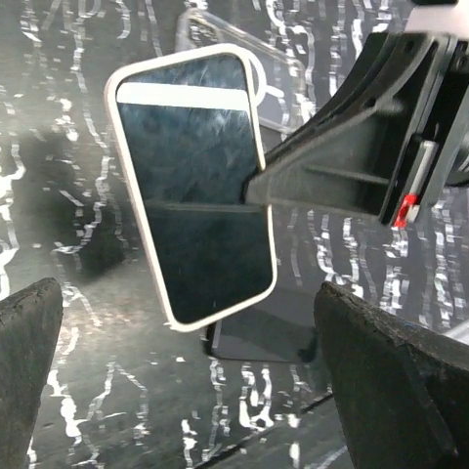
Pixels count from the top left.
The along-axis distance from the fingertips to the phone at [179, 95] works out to 10 centimetres.
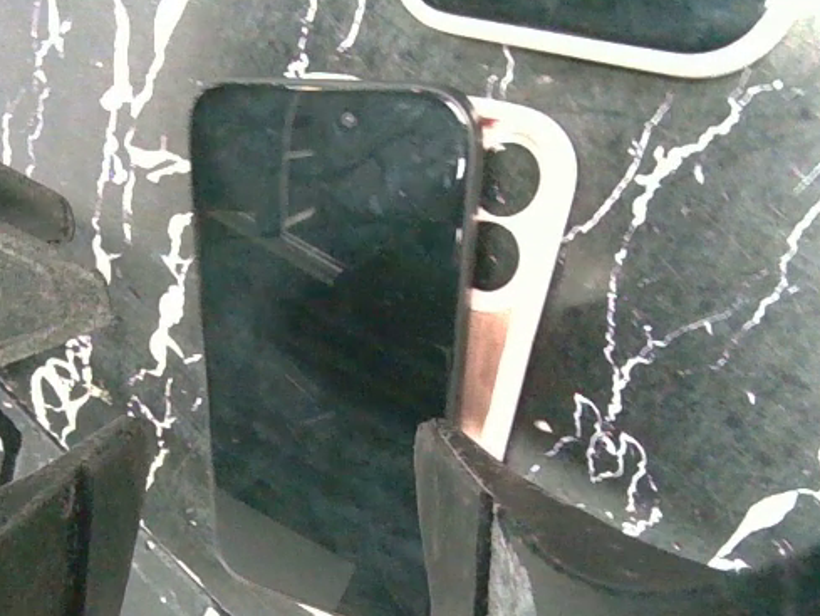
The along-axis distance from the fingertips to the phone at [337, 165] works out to 5 centimetres.
